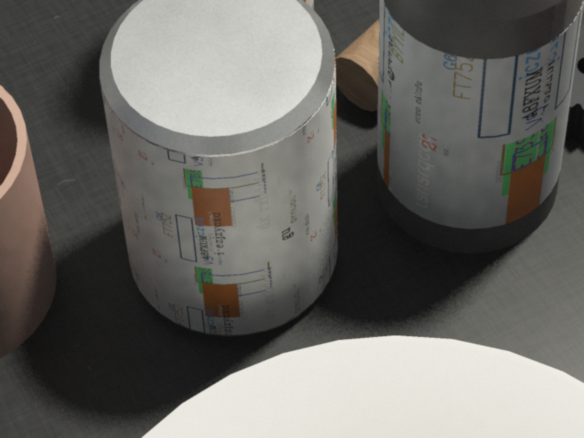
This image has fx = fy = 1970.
- Checking: how far is the can at (224, 158) from my camera right now?
1. 59.5 cm
2. 29.0 cm
- 1.
- Checking: how far is the spot at (302, 179) from my camera right now?
1. 34.5 cm
2. 62.2 cm
- 2.
- Checking: how far is the spot at (556, 107) from my camera right now?
1. 29.6 cm
2. 43.9 cm
3. 65.2 cm
- 3.
- Checking: how far is the spot at (562, 83) from my camera right now?
1. 45.4 cm
2. 64.4 cm
- 2.
- Checking: how far is the spot at (71, 228) from my camera right now?
1. 71.0 cm
2. 133.2 cm
- 1.
- Checking: how far is the spot at (226, 309) from my camera right now?
1. 20.1 cm
2. 120.3 cm
3. 66.3 cm
4. 36.5 cm
- 3.
- What is the distance between the camera and the spot at (28, 75)?
1. 43.4 cm
2. 75.3 cm
3. 25.0 cm
4. 14.4 cm
- 2.
